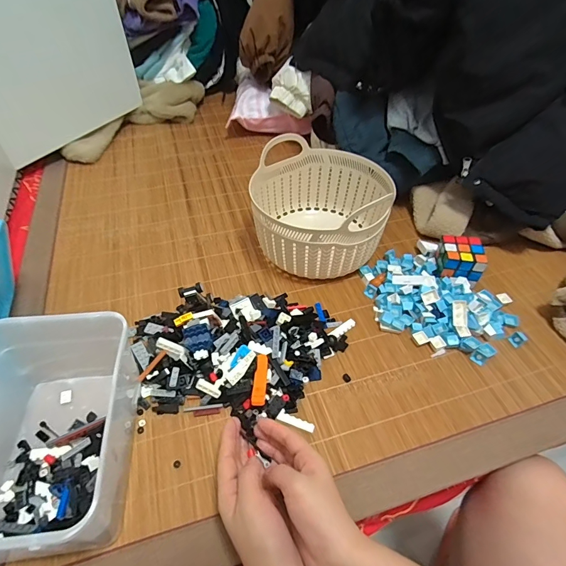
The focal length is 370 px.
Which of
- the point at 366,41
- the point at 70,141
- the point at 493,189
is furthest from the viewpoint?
the point at 70,141

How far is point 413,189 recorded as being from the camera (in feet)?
2.44

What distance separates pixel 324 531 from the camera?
304 millimetres

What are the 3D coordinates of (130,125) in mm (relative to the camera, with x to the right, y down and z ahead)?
(-401, -415, 976)

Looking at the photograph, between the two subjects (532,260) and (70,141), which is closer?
(532,260)

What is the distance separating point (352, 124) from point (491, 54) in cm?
23.9

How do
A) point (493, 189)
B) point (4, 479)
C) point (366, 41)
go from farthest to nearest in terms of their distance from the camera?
point (366, 41), point (493, 189), point (4, 479)

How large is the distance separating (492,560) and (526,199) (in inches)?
20.02

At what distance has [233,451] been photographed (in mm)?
387

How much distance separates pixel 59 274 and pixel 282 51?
0.67 meters

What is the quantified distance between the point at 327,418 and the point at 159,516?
0.21 meters

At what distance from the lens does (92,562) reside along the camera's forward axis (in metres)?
0.36

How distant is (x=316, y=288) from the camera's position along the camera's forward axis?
0.60 m

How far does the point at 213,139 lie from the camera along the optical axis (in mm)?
936

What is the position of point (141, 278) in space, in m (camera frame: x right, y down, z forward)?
(-0.236, -0.007, 0.616)

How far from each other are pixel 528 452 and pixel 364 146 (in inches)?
21.77

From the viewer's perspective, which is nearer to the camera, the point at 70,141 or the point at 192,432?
the point at 192,432

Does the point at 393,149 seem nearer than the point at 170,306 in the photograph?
No

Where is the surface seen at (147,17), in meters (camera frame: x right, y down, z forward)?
(-0.304, -0.597, 0.833)

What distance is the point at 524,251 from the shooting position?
0.67m

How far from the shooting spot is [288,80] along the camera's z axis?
835 mm

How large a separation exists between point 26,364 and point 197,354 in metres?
0.20

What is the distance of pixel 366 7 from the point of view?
26.97 inches
